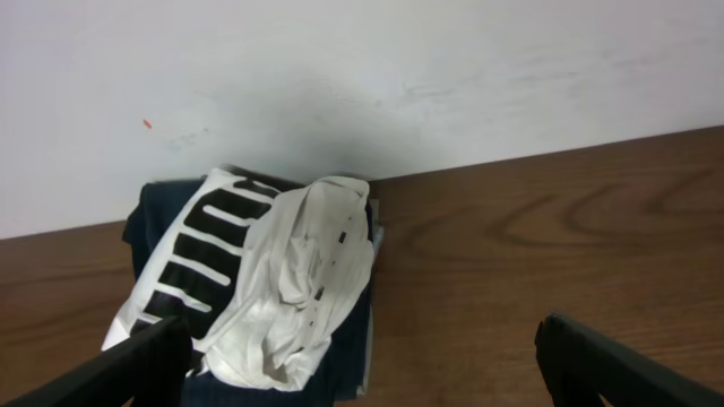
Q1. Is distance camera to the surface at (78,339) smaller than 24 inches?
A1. yes

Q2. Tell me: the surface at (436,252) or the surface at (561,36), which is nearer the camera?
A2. surface at (561,36)

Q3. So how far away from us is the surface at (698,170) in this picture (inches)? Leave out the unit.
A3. 18.8

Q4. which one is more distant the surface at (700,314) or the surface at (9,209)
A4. surface at (9,209)

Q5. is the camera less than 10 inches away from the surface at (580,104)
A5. no

